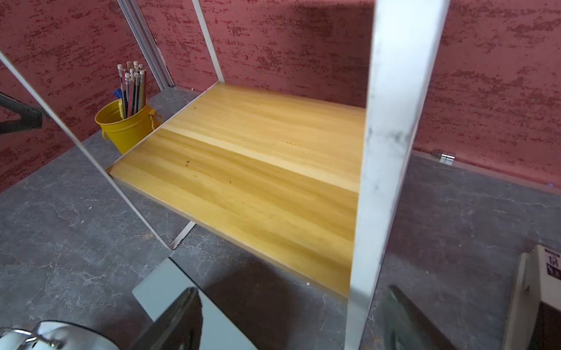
depth of the yellow pen bucket at (x=128, y=125) (inches): 17.9
pixel (x=29, y=299) / the yellow pen bucket at (x=128, y=125) distance (inches): 10.9
depth at pixel (x=227, y=163) (inches): 10.2
camera range to pixel (x=459, y=217) (inches): 13.9
pixel (x=29, y=299) distance from viewpoint (inches): 14.8
